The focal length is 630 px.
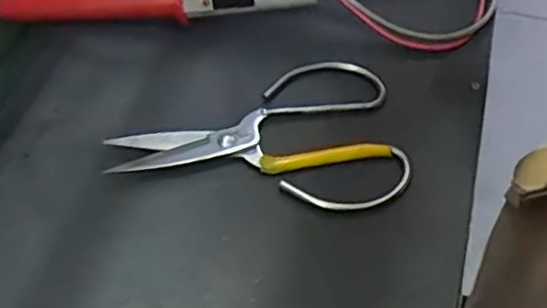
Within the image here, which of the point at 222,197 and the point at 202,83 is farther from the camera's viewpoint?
the point at 202,83

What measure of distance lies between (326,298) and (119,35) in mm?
263

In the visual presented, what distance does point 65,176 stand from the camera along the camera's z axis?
433 millimetres

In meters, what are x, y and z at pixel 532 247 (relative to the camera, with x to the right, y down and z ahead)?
(0.091, 0.033, 0.221)

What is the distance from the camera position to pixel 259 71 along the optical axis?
1.631 ft

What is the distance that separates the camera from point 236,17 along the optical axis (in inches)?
19.34

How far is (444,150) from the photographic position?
440 mm

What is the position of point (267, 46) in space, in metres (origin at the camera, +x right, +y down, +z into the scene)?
(-0.005, -0.085, 0.495)

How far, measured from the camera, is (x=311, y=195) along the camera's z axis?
41.2 centimetres

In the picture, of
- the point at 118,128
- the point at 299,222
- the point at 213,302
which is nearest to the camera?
the point at 213,302

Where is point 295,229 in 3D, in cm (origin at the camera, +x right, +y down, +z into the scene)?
(1.4, 4.9, 41.0)

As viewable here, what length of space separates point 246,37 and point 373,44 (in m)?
0.100

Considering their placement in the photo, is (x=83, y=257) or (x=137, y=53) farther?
(x=137, y=53)

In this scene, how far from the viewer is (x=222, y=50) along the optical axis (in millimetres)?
493

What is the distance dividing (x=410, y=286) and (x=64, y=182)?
9.39 inches

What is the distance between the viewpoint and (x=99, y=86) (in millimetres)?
473

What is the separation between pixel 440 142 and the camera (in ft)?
1.458

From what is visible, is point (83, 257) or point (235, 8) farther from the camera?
point (235, 8)

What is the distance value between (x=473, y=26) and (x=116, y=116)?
28.7 cm

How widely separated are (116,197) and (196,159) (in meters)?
0.057

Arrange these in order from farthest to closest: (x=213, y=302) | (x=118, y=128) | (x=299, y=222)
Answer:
(x=118, y=128) > (x=299, y=222) > (x=213, y=302)

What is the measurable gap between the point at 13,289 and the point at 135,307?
75 millimetres

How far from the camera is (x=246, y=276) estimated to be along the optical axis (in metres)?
0.388
